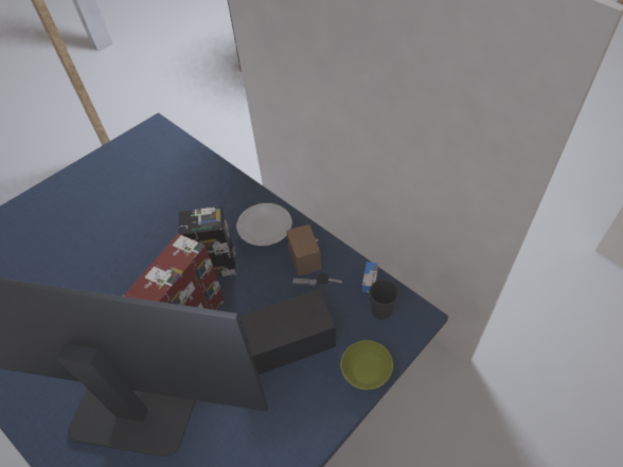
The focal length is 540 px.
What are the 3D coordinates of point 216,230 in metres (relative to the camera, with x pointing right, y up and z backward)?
(-0.195, 0.006, -1.154)

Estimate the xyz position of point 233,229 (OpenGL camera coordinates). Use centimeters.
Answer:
(-19.1, 1.0, -137.5)

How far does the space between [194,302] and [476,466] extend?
1180mm

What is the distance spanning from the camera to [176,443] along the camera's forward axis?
41.25 inches

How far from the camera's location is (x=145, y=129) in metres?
1.619

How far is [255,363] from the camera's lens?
3.571 ft

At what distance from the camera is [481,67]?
44.26 inches

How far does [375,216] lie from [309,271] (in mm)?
580

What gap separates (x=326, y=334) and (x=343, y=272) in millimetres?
215

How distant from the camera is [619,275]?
2.149m

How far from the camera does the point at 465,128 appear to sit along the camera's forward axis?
1.262 m

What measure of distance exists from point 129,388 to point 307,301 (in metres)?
0.368

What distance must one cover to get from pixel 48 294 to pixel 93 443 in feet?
1.445

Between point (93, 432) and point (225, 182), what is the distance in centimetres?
68.1

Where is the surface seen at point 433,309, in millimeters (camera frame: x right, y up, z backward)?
(279, -174, -1199)

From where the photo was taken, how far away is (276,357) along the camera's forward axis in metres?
1.098

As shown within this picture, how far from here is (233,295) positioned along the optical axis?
4.115ft

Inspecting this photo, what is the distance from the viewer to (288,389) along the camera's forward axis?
1.108 m
